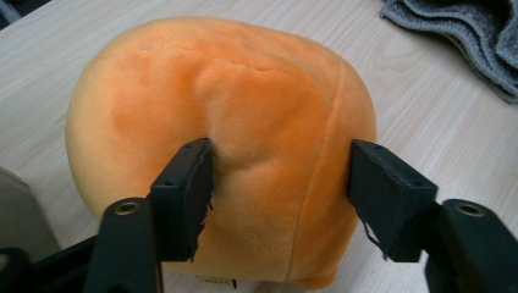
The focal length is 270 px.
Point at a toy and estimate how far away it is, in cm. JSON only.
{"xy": [244, 92], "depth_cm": 8.6}
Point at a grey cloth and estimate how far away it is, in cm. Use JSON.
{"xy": [463, 37], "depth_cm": 18.5}
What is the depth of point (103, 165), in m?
0.095
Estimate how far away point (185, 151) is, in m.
0.083
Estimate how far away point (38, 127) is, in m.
0.211
